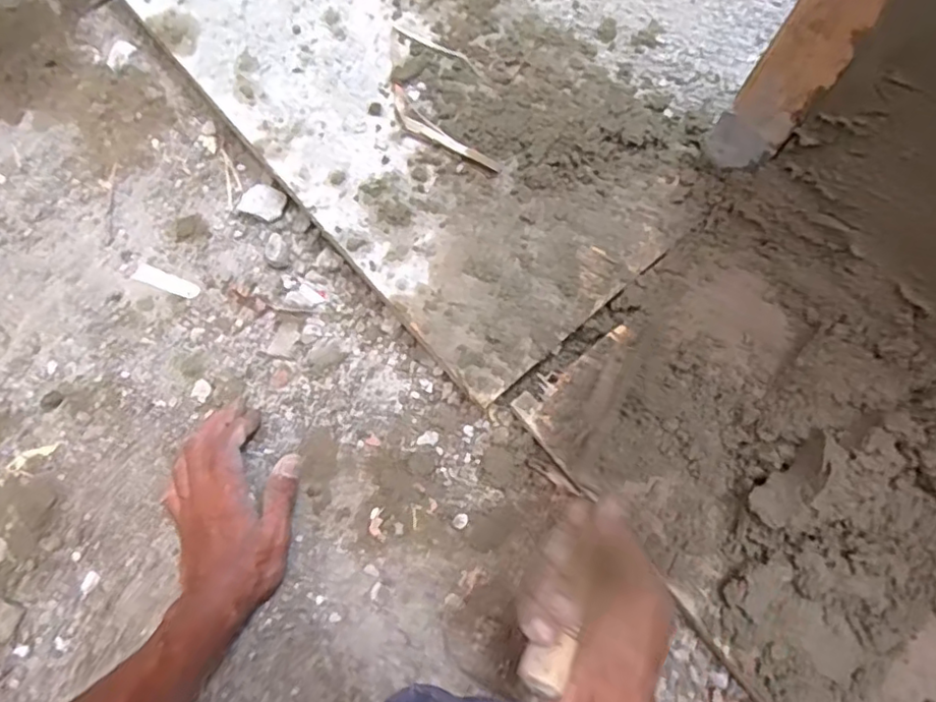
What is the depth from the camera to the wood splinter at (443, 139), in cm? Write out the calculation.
Edge pixels: (392, 90), (500, 172)
Actual span parallel to the image plane ≈ 12.7 cm
Span in pixels = sqrt((500 - 392)^2 + (172 - 90)^2) = 136 px
Focal length ≈ 650 px
Depth = focal length * actual span / span in pixels = 650 * 12.7 / 136 = 60.7 cm
